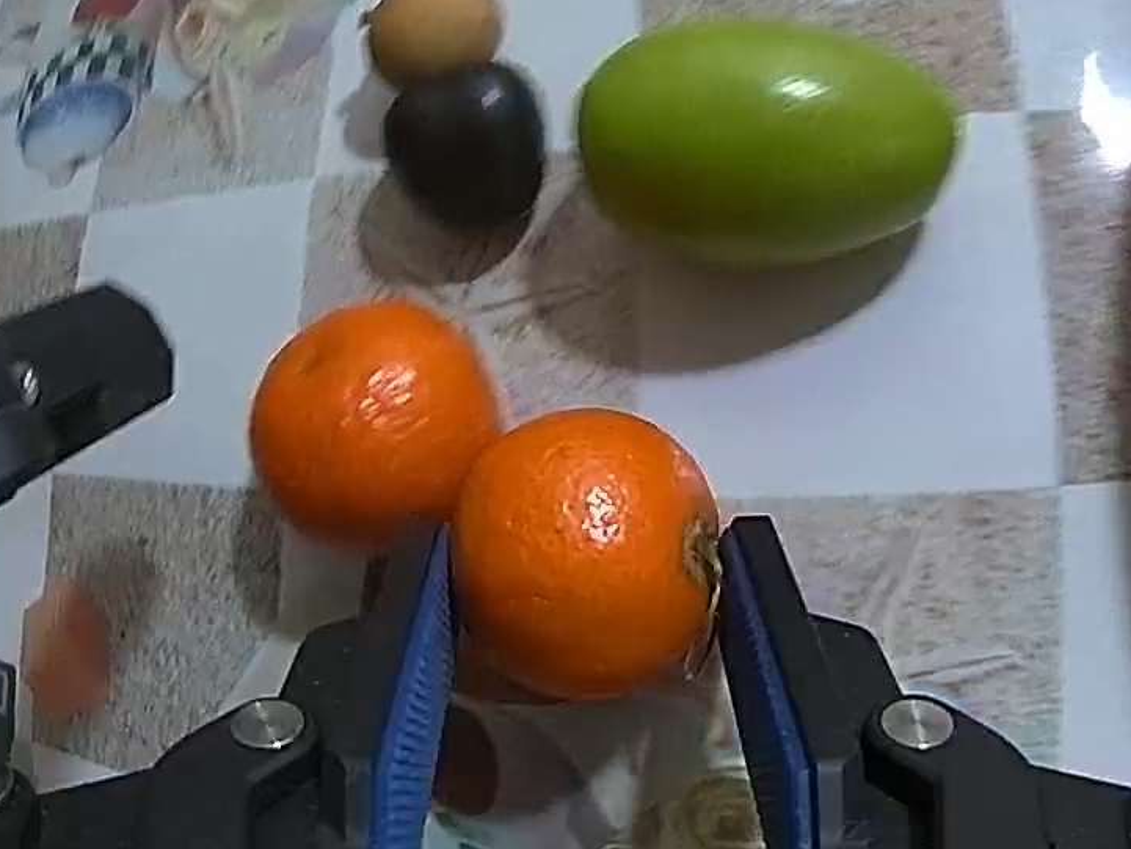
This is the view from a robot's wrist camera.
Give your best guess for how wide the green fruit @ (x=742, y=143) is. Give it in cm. roughly 3.5cm
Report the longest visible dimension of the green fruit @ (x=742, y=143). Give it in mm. I'd put the green fruit @ (x=742, y=143) at 55mm.
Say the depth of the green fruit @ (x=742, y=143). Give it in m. 0.130m from the camera.
